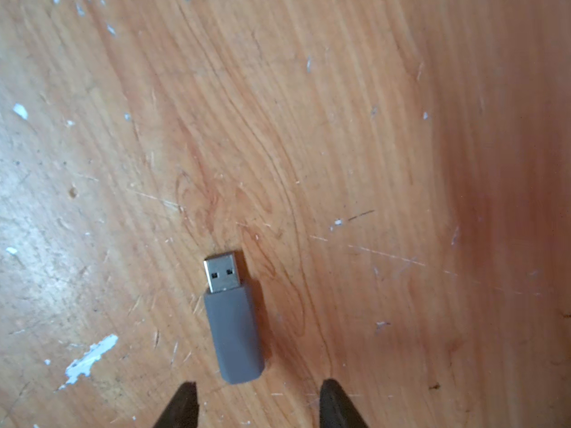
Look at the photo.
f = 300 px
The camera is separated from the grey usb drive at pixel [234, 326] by 0.122 m.
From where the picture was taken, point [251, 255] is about 0.125 m away.
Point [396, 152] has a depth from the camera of 0.130 m.
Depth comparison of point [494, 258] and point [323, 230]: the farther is point [494, 258].
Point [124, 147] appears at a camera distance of 0.108 m.
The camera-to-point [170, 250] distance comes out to 0.118 m.
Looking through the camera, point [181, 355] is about 0.128 m away.
